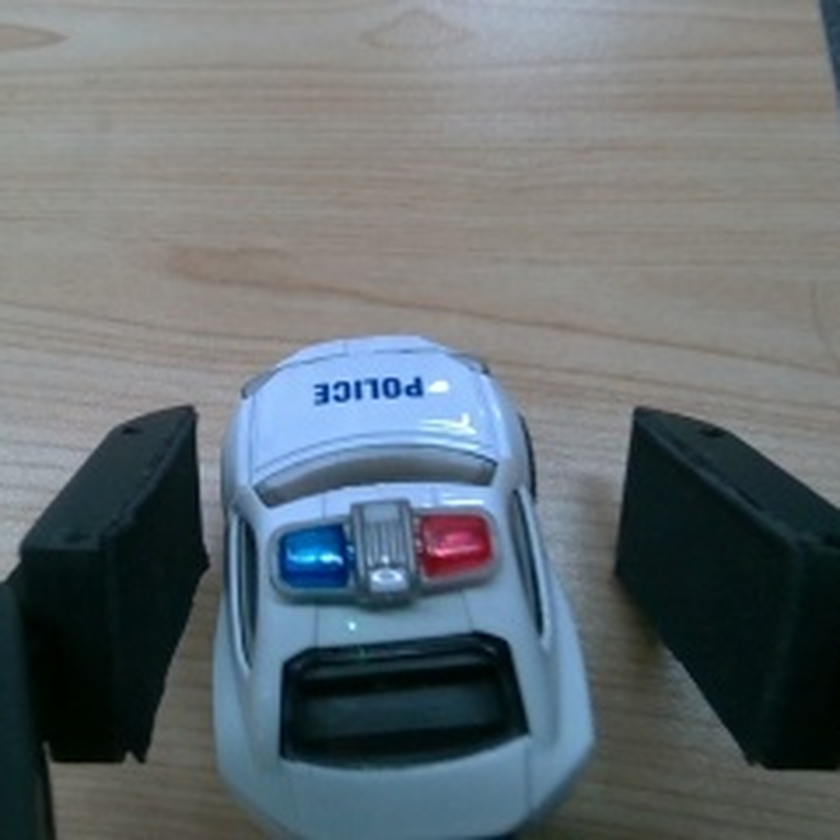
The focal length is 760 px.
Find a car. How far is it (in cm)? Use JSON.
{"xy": [404, 712], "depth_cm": 6.9}
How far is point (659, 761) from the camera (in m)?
0.097
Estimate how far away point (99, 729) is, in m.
0.069
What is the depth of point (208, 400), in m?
0.121
